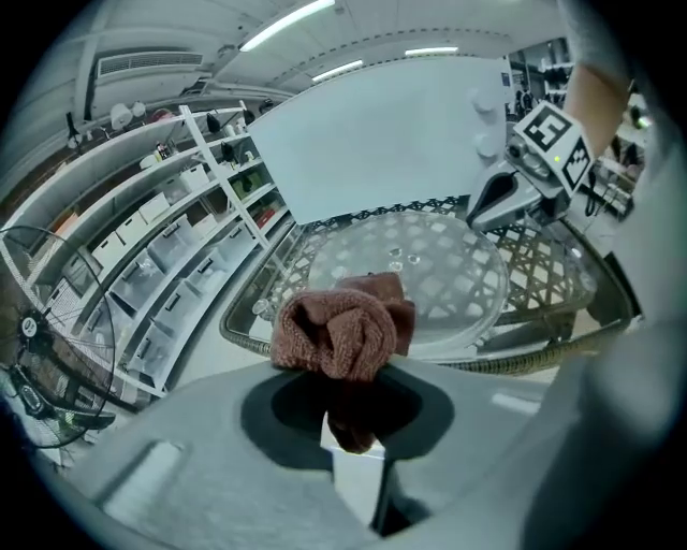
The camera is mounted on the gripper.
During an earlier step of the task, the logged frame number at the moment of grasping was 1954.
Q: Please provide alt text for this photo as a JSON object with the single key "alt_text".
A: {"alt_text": "Fisheye view from a gripper holding a bunched brown cloth near a glass-topped table, with storage shelves on the left and a second gripper bearing black-and-white markers on the right."}
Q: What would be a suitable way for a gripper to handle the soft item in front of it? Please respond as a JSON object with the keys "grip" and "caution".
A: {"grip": "Pinch a thick fold of the fabric firmly between the jaws.", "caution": "Lift it slowly so that loose fabric does not catch on nearby objects."}
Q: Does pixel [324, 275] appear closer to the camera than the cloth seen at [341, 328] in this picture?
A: no
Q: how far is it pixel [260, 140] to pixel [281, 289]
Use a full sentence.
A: The vector from pixel [260, 140] to pixel [281, 289] has a length of 296 mm.
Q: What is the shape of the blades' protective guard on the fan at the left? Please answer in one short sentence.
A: The guard of the fan is round.
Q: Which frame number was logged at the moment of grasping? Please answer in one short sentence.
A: The frame number logged at the moment of grasping was 1954.
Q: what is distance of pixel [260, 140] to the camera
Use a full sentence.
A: Looking through the camera, pixel [260, 140] is about 245 mm away.
